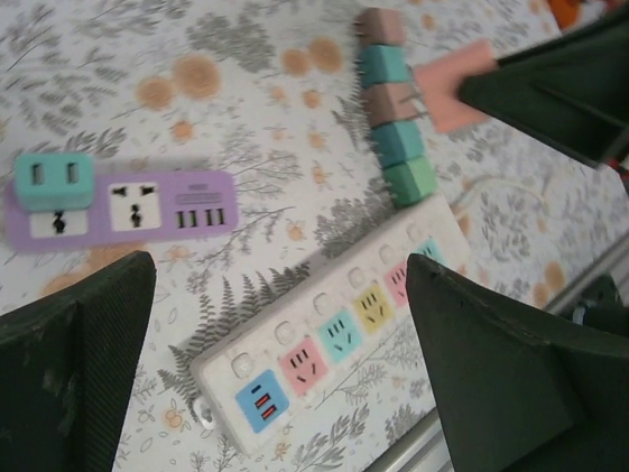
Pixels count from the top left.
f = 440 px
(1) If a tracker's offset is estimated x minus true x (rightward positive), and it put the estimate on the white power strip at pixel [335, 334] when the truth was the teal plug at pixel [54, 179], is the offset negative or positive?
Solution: positive
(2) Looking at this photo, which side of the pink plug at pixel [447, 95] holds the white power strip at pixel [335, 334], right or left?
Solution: left
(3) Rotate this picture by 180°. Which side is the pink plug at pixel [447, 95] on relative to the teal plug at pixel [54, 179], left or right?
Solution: left
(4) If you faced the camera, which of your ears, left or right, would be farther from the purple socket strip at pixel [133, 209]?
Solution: left
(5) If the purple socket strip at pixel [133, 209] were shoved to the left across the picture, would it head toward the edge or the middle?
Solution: the edge
